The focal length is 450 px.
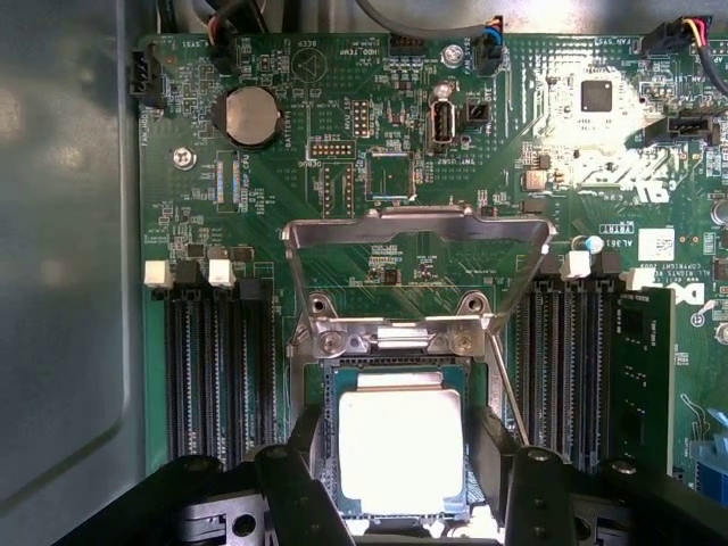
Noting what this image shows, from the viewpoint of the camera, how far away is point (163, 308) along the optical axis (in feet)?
0.52

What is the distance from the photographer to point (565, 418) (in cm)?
15.9

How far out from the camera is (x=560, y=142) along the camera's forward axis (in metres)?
0.16

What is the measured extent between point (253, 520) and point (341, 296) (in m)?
0.08

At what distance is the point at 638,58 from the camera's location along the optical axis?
15.9 centimetres

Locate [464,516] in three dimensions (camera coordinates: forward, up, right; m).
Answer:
(0.157, -0.085, 0.036)

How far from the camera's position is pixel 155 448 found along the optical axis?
0.526ft

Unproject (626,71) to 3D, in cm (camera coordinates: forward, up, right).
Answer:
(15.9, 7.4, 9.4)

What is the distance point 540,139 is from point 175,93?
5.16 inches

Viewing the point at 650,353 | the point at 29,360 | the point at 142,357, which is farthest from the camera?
the point at 142,357

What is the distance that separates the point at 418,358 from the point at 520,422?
0.127 feet

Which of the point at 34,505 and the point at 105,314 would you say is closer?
the point at 34,505

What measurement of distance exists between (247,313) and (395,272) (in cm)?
5.4

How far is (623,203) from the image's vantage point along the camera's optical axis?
6.32 inches

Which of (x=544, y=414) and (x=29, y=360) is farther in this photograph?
(x=544, y=414)

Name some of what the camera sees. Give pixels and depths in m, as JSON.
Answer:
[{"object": "memory stick", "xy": [642, 375], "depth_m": 0.142}, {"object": "motherboard socket", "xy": [393, 366], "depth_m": 0.155}, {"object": "cpu", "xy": [402, 449], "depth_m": 0.154}]

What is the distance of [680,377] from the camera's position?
163mm

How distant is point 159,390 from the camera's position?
15.9cm
